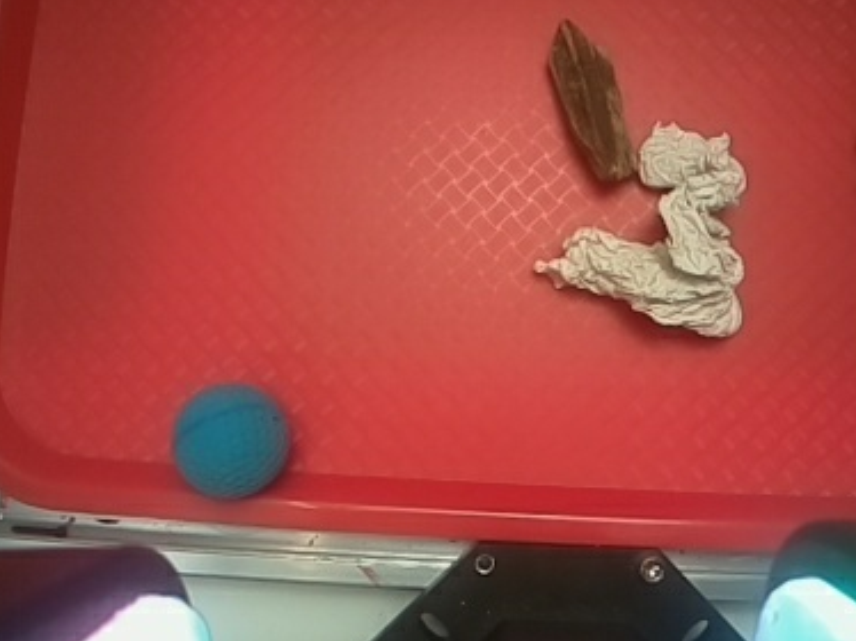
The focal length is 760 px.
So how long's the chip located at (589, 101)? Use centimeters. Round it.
7 cm
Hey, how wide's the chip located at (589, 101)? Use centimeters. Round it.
2 cm
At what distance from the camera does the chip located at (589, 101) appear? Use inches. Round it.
11 in
